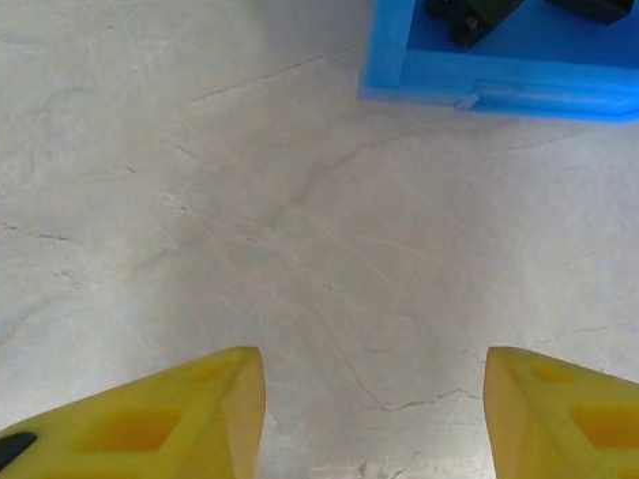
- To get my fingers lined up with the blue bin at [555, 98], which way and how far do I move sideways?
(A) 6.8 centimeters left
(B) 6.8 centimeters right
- (B)
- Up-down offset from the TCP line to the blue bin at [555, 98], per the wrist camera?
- 1.1 centimeters up
